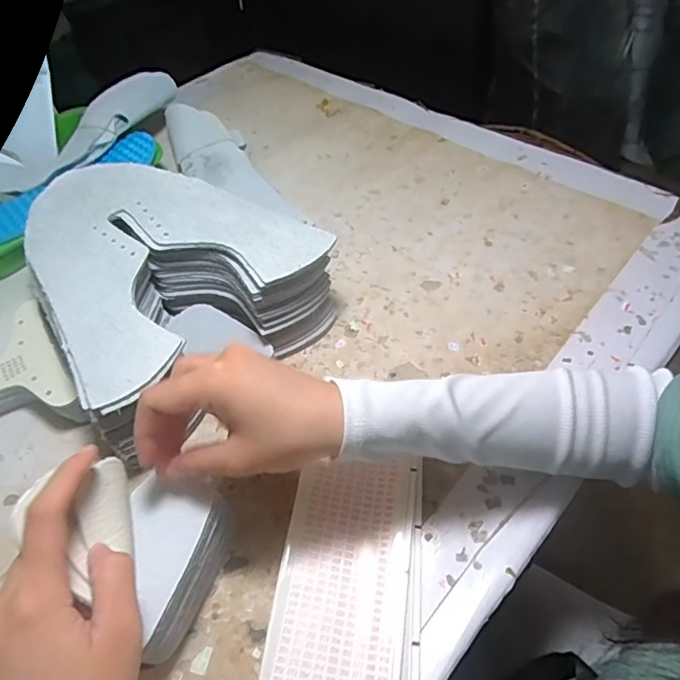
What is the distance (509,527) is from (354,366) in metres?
0.17

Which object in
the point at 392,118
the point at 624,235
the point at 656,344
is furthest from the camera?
the point at 392,118

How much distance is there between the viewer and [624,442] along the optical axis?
0.31 metres

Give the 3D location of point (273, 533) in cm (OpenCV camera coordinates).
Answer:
(-4.6, 13.4, 35.8)

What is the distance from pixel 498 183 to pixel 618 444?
0.34 metres

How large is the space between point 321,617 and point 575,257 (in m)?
0.38

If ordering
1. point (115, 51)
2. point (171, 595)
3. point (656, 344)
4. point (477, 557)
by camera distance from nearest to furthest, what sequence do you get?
point (171, 595)
point (477, 557)
point (656, 344)
point (115, 51)

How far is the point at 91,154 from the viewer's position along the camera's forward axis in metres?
0.57

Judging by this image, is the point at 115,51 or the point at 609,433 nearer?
the point at 609,433

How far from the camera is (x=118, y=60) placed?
1743mm

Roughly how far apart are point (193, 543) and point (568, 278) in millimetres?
380

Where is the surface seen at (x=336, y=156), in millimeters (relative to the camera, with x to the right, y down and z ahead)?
(-4, -222, 625)

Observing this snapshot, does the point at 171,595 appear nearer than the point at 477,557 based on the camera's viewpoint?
Yes

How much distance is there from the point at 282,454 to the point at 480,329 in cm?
23.7

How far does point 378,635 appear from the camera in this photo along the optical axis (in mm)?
304

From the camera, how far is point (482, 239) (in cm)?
51.2

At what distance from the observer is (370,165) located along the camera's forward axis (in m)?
0.60

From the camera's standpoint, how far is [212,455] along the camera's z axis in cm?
28.5

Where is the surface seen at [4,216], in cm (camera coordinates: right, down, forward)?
(-34.5, -12.7, 53.3)

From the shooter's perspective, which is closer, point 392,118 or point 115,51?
point 392,118

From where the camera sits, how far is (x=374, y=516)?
34.7 cm

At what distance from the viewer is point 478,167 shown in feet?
1.95

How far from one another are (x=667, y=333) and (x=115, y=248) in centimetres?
46.0
